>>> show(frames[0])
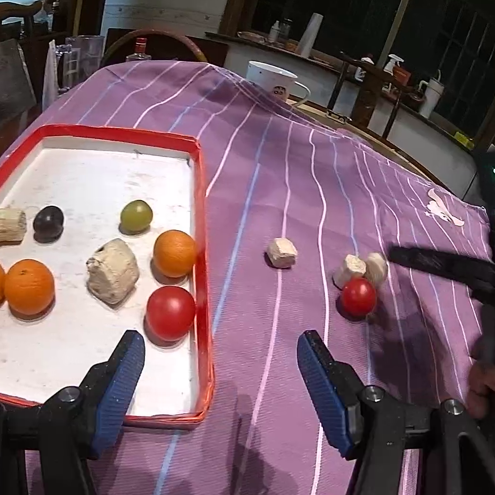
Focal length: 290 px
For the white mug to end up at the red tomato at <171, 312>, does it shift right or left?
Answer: Left.
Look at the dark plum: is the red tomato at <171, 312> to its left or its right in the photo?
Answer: Right.
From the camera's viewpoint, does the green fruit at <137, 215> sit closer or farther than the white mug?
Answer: Closer.
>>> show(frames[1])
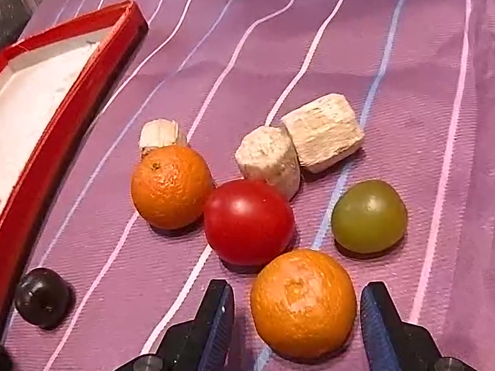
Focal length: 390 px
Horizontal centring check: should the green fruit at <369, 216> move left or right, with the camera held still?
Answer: Left.
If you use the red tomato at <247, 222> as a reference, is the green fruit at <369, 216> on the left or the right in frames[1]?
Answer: Right.
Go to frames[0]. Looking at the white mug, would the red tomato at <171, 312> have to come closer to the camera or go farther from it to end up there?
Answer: Farther.
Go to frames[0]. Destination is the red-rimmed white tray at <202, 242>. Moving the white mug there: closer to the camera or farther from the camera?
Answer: Closer.
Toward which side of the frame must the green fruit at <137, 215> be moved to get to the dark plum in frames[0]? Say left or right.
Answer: Left.
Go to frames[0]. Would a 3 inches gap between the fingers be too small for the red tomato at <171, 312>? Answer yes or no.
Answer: No.
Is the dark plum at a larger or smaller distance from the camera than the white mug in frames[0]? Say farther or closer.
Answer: Closer.
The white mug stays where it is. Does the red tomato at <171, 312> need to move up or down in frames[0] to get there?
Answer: Up.
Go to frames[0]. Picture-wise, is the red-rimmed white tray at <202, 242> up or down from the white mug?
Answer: Down.
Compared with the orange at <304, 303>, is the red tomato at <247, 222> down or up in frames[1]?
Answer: Up.
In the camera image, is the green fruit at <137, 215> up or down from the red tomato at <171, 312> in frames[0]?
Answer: Up.
